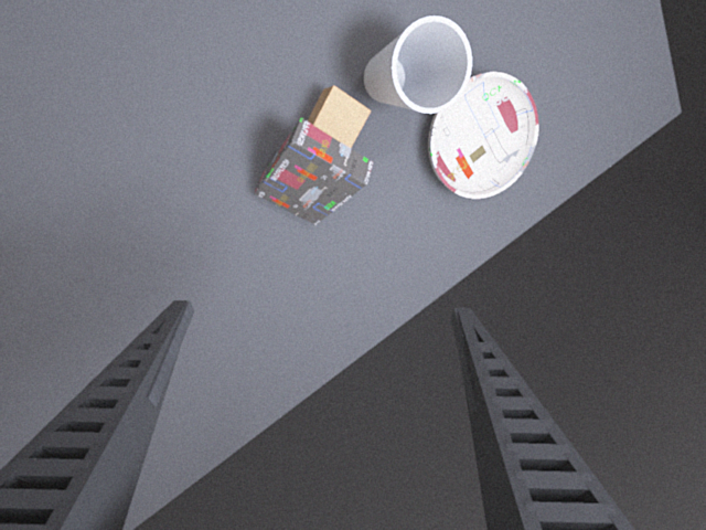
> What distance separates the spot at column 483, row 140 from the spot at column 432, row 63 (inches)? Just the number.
5
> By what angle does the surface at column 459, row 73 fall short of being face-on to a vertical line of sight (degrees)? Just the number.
85
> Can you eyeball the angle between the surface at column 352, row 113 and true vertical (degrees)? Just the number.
90
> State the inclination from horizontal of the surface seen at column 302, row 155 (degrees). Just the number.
50
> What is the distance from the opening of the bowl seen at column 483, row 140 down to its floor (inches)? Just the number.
1
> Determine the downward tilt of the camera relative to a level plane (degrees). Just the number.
64
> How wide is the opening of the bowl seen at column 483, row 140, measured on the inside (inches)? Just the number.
5
